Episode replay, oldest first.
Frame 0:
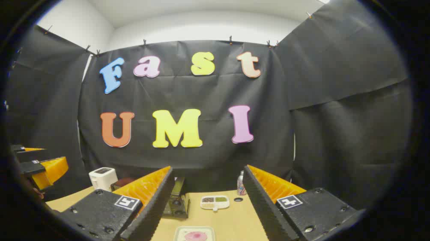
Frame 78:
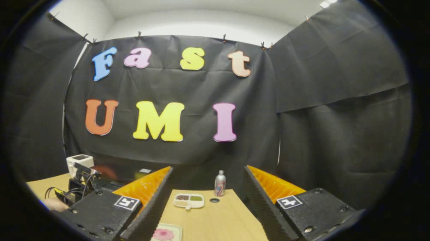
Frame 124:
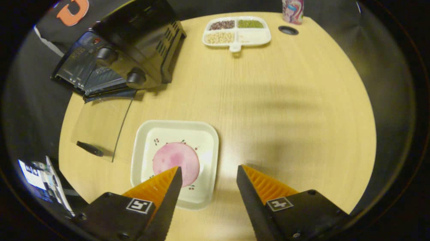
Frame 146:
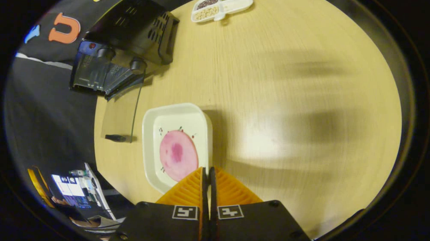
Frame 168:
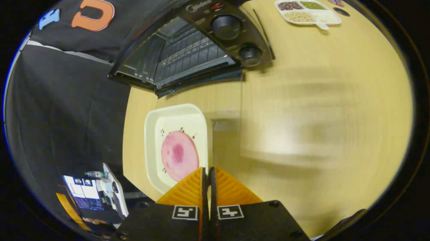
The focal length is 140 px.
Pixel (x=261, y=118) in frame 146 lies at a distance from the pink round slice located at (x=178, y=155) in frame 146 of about 129 mm.
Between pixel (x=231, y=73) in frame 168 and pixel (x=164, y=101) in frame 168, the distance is 258 mm.
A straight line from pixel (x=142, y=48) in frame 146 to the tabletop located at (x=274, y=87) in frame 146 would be 237 mm long.
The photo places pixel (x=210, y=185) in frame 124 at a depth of 175 mm.
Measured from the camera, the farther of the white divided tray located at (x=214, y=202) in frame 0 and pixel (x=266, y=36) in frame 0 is pixel (x=266, y=36) in frame 0.
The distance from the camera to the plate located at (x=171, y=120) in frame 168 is 214 mm.
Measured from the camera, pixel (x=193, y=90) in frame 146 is 231 mm away.
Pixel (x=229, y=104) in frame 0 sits 946 mm from the camera.
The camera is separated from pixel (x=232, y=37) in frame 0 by 1054 mm.
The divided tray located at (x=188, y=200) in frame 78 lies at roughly 603 mm from the camera.
